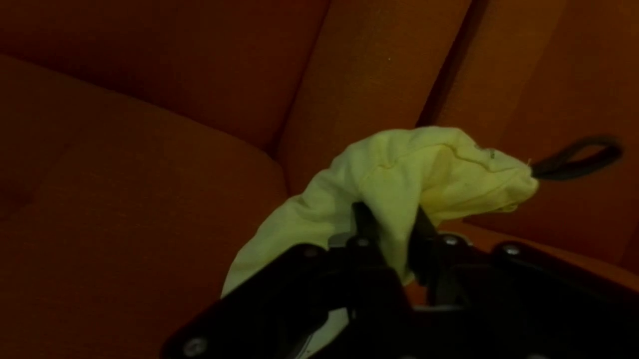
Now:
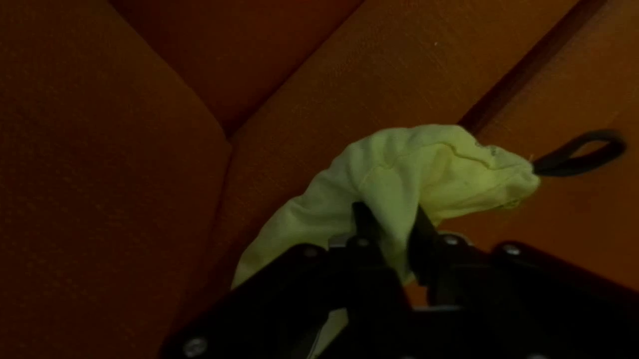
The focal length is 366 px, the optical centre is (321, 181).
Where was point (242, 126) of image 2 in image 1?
[280, 144]
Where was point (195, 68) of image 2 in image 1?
[230, 118]
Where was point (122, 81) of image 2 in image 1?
[211, 172]
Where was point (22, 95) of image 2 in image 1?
[185, 214]
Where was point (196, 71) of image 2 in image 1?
[232, 119]
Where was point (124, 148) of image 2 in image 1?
[236, 214]
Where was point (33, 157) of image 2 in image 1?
[208, 242]
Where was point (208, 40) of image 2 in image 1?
[230, 94]
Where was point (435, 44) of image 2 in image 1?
[389, 58]
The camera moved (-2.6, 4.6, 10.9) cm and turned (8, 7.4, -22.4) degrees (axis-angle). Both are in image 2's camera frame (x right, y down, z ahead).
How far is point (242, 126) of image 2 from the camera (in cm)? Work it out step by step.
In image 1: (280, 144)
Lens distortion: small
With the camera's turn undone = (280, 144) rotated by (-8, -7.4, 22.4) degrees = (240, 172)
Shift in y = 172 - 126 = 46 px
Pixels from centre = 172 - 181 = -9 px
Depth = (focal length · move down - pixels from centre · move ahead) / shift = (366 · 4.6 - (-9) · 10.9) / 46 = (1683.6 - (-98.1)) / 46 = 1781.7 / 46 = 38.7 cm
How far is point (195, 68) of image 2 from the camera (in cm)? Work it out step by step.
In image 1: (230, 118)
Lens distortion: small
With the camera's turn undone = (230, 118) rotated by (-8, -7.4, 22.4) degrees = (204, 128)
Shift in y = 128 - 68 = 60 px
Pixels from centre = 128 - 181 = -53 px
Depth = (focal length · move down - pixels from centre · move ahead) / shift = (366 · 4.6 - (-53) · 10.9) / 60 = (1683.6 - (-577.7)) / 60 = 2261.3 / 60 = 37.7 cm
